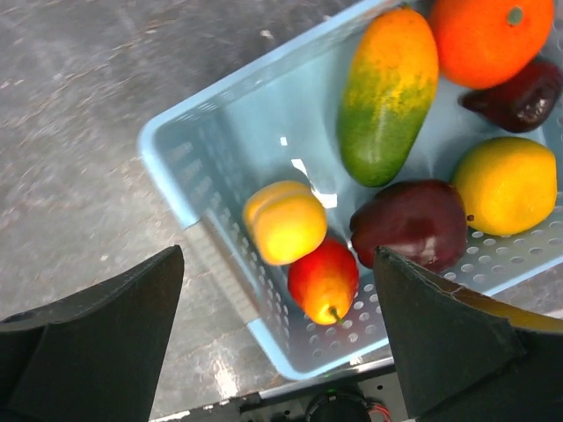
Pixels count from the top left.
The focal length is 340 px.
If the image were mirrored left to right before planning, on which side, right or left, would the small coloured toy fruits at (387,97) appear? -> left
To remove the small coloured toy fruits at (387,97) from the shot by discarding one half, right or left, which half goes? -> right
